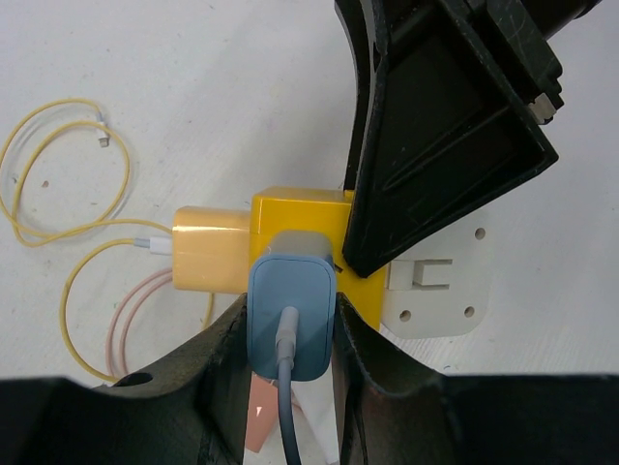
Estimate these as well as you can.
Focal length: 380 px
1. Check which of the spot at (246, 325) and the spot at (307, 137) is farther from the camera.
spot at (307, 137)
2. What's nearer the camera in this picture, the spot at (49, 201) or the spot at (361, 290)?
spot at (361, 290)
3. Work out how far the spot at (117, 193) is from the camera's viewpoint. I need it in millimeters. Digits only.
318
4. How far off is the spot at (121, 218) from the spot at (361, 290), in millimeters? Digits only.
242
